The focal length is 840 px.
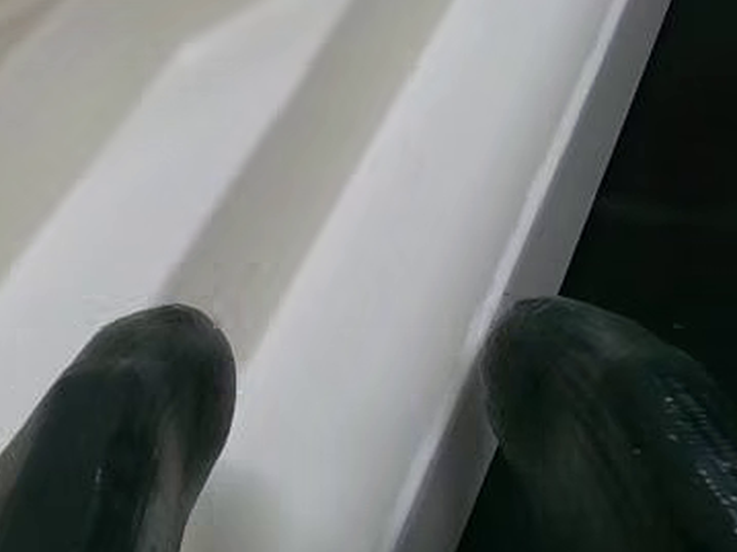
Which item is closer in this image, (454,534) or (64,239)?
(454,534)

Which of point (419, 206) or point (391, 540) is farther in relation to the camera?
point (419, 206)

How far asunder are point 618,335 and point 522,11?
0.399 feet

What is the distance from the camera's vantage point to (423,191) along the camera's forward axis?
0.539 ft

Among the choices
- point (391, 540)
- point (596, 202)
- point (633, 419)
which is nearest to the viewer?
point (633, 419)

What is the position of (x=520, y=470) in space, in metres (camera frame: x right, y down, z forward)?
(0.016, 0.021, 0.091)

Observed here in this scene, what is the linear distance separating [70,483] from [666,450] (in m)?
0.046

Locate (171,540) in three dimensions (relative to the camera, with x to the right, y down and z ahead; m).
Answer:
(-0.017, 0.023, 0.071)

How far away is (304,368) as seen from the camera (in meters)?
0.143

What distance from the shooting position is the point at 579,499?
0.249 feet

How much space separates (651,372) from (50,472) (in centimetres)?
5.1

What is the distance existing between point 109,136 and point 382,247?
0.249 ft

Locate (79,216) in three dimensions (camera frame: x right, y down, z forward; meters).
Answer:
(-0.065, -0.014, 0.182)

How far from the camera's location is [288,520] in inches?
4.42

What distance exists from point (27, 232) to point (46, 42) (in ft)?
0.135

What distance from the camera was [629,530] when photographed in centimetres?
6.8

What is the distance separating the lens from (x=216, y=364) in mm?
93

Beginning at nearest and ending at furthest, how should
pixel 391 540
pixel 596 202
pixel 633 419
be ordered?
pixel 633 419 → pixel 391 540 → pixel 596 202

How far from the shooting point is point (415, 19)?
0.183m

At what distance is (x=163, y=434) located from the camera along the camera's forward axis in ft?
0.228

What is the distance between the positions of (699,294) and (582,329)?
6.7 centimetres

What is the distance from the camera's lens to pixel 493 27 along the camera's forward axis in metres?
0.186
